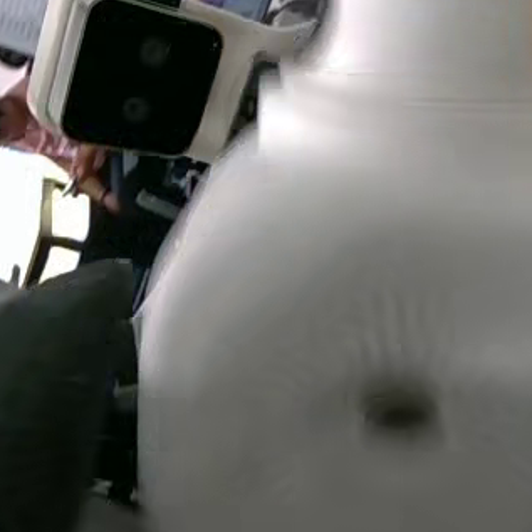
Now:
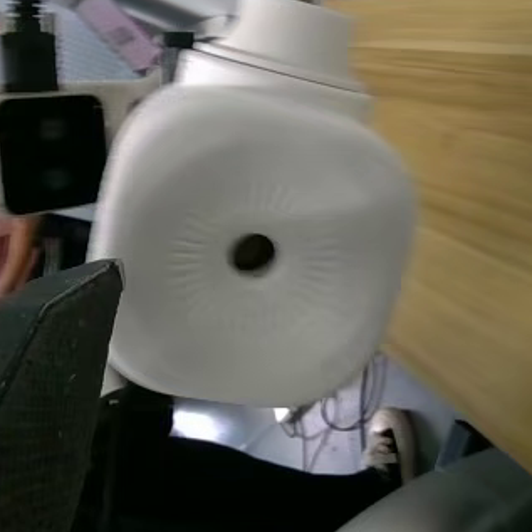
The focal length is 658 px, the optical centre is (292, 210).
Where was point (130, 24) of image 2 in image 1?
out of view
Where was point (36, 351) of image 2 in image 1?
on the gripper
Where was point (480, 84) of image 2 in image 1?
out of view
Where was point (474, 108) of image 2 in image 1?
out of view
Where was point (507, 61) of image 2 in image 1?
out of view
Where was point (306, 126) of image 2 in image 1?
moved
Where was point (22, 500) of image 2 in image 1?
on the gripper
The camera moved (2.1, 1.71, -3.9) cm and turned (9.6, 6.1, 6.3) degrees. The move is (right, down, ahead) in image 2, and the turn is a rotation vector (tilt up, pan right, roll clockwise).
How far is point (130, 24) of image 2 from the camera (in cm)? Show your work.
In image 1: out of view, so can't triangulate
Depth ≈ 117.4 cm
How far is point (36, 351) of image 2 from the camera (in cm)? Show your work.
In image 1: it moves with the camera, so can't triangulate
Depth ≈ 7.2 cm
